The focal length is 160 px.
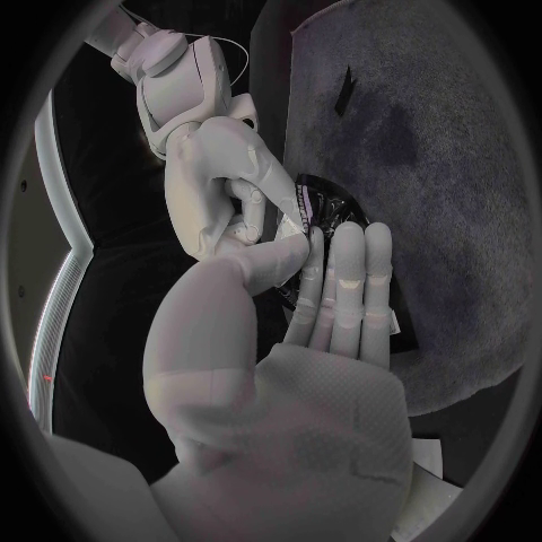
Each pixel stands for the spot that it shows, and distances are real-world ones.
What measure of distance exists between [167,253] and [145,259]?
0.592ft

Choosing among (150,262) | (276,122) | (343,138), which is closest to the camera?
(343,138)

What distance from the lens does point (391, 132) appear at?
6.6 cm

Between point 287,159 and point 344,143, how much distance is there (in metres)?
0.139

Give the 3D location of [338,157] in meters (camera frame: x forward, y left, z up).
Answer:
(0.122, -0.061, 0.086)

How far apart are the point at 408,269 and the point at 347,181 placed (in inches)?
3.12

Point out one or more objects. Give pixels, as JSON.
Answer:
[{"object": "dark packet", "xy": [328, 210]}]

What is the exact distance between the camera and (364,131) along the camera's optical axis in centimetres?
8.6

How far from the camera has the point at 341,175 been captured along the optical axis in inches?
4.86

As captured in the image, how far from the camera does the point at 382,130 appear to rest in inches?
2.83

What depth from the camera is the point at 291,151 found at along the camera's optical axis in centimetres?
20.6

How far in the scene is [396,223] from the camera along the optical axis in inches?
3.19

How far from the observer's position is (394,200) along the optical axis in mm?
79

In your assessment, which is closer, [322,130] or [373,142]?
[373,142]

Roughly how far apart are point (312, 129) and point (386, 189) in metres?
0.113

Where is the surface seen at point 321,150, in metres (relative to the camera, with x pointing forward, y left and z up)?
(0.142, -0.052, 0.105)

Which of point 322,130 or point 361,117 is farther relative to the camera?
point 322,130

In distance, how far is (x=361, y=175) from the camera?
102mm
